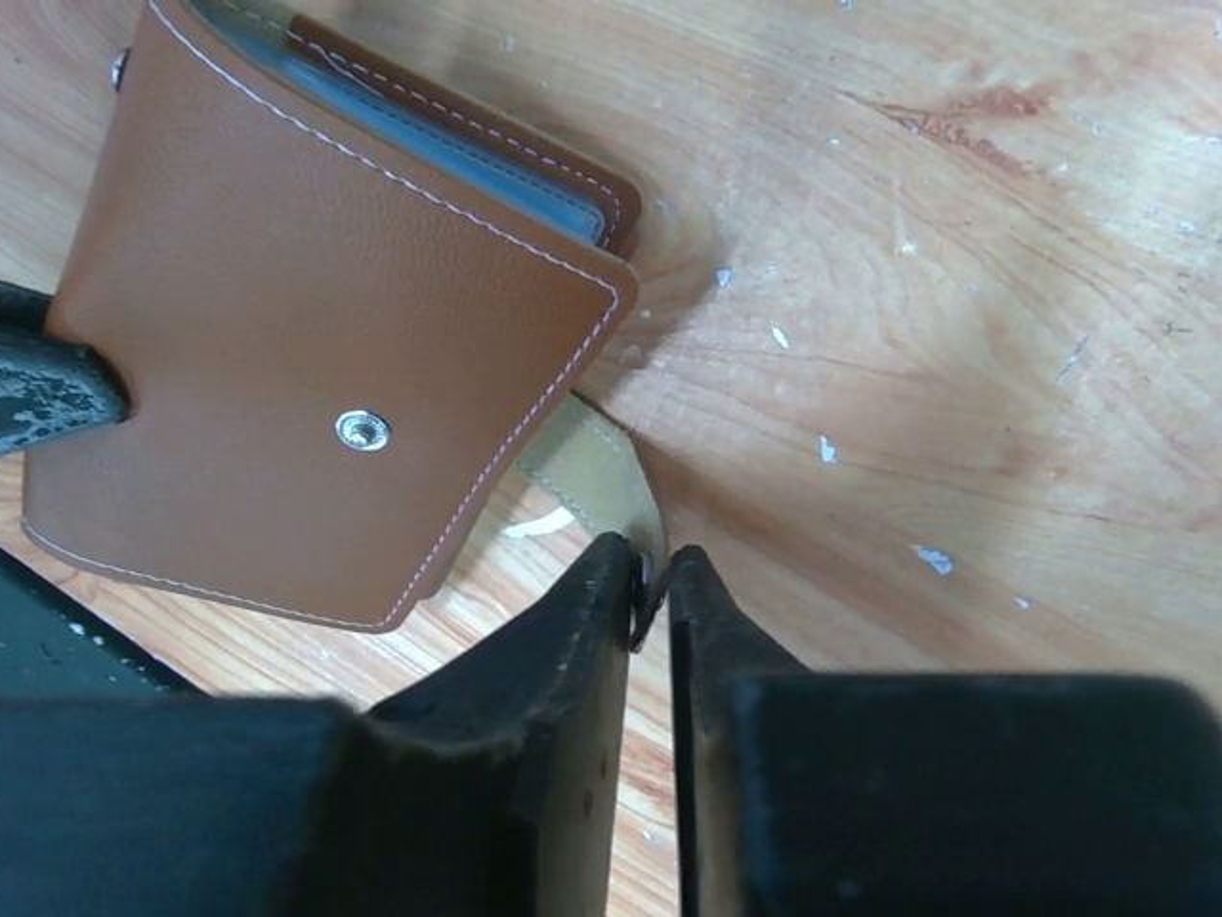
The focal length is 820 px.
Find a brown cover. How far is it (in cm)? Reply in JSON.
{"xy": [304, 285], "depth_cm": 12.3}
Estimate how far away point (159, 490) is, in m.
0.15
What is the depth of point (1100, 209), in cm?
11.8
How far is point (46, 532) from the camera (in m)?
0.15
